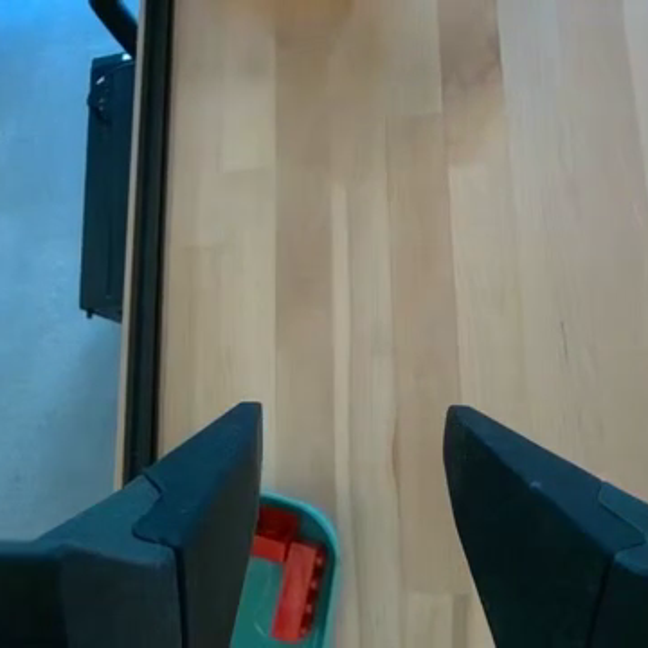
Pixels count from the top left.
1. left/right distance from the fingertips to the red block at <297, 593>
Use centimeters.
Left 1.4cm
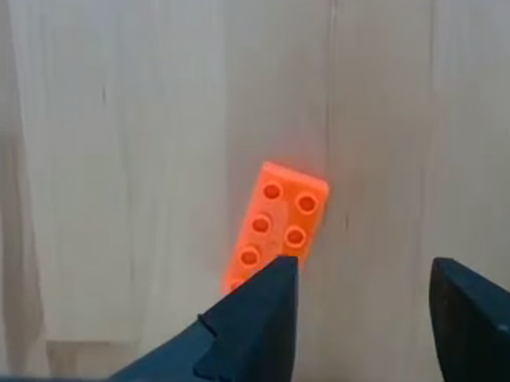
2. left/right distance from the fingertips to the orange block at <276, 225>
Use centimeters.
Left 2.9cm
